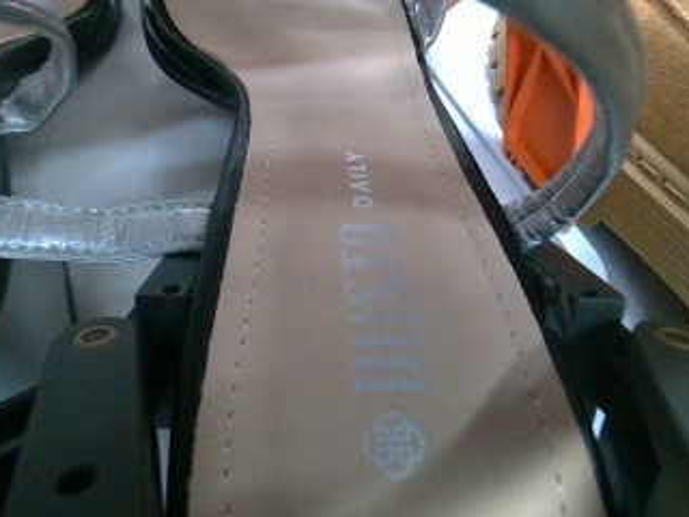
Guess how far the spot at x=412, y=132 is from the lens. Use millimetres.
Around 104 mm.

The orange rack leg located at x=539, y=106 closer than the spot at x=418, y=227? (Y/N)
N.

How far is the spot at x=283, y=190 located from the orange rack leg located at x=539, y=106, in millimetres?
Best guess: 104 mm.

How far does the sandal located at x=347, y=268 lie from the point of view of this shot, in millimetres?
76 mm from the camera.

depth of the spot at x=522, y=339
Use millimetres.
Its depth is about 70 mm.

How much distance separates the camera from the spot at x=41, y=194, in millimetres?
135 mm.

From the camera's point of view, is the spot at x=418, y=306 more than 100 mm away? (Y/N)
N.

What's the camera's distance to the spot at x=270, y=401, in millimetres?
Maybe 60 mm.

